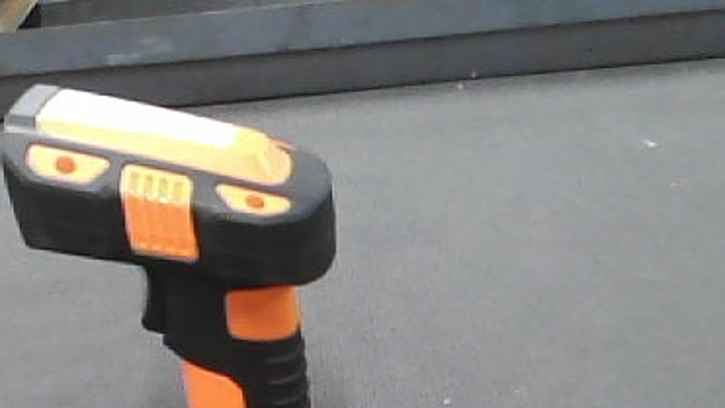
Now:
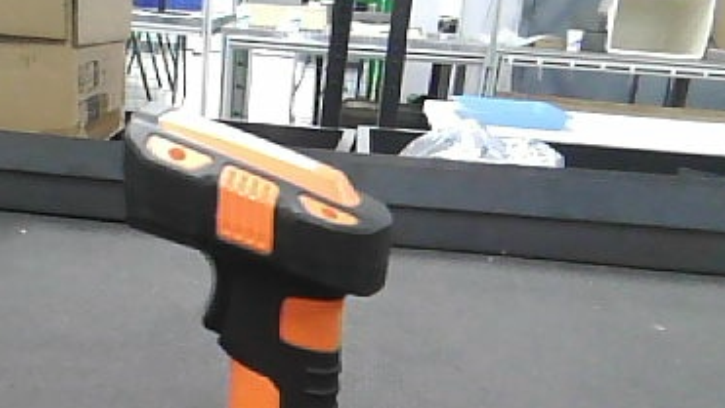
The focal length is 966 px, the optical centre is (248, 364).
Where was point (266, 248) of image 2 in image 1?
[191, 255]
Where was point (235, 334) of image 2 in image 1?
[180, 335]
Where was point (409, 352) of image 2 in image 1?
[385, 232]
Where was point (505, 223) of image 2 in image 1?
[470, 43]
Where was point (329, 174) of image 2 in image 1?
[248, 145]
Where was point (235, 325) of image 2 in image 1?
[178, 325]
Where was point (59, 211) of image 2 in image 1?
out of view
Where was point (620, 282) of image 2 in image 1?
[603, 89]
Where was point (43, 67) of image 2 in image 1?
out of view
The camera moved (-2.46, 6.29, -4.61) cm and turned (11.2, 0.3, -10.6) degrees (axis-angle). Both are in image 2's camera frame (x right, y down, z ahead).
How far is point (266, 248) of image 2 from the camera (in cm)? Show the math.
Match in image 1: (191, 255)
Lens distortion: small
With the camera's turn undone = (191, 255) rotated by (-11.2, -0.3, 10.6) degrees = (190, 434)
Disparity in y = 434 - 248 = 186 px
Pixels from centre = 434 - 364 = 70 px
Depth = (focal length · move down - pixels from centre · move ahead) / disparity = (966 · 6.29 - 70 · (-4.61)) / 186 = (6076.14 - (-322.7)) / 186 = 6398.84 / 186 = 34.4 cm
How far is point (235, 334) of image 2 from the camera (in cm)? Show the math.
Match in image 1: (180, 335)
Lens distortion: small
With the camera's turn undone = (180, 335) rotated by (-11.2, -0.3, 10.6) degrees = (163, 511)
Disparity in y = 511 - 334 = 177 px
Pixels from centre = 511 - 364 = 147 px
Depth = (focal length · move down - pixels from centre · move ahead) / disparity = (966 · 6.29 - 147 · (-4.61)) / 177 = (6076.14 - (-677.67)) / 177 = 6753.81 / 177 = 38.2 cm
